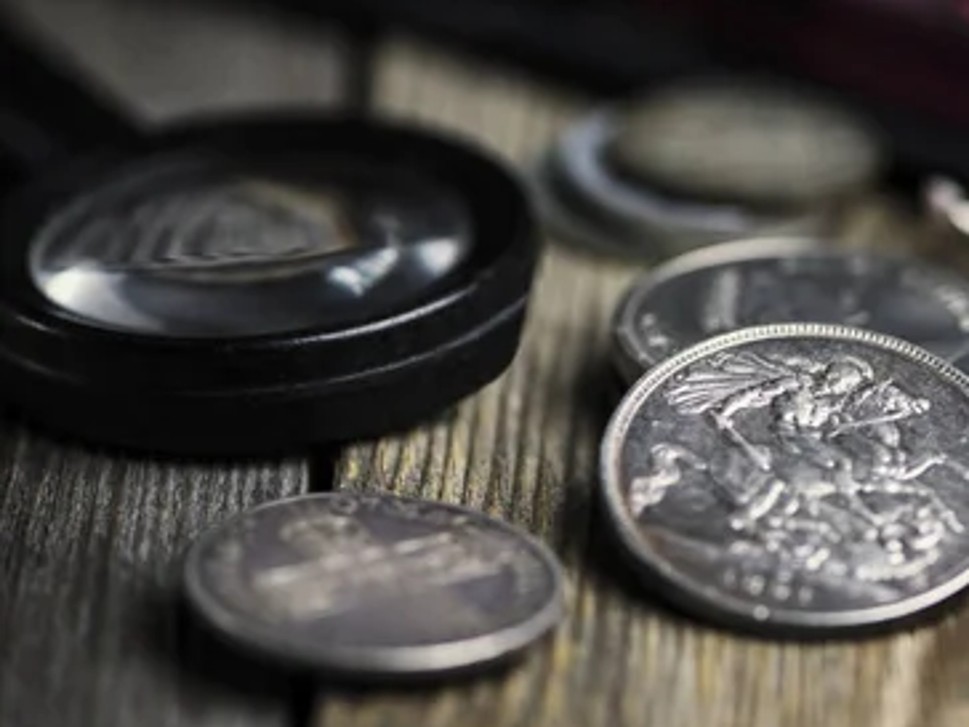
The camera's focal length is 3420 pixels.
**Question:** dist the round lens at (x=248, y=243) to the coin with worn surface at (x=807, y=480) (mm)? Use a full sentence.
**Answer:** In the real scene, the round lens at (x=248, y=243) and the coin with worn surface at (x=807, y=480) are separated by 66 mm, point to point.

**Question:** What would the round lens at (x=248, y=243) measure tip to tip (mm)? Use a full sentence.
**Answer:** The true length of the round lens at (x=248, y=243), not its pixel size, is 44 mm.

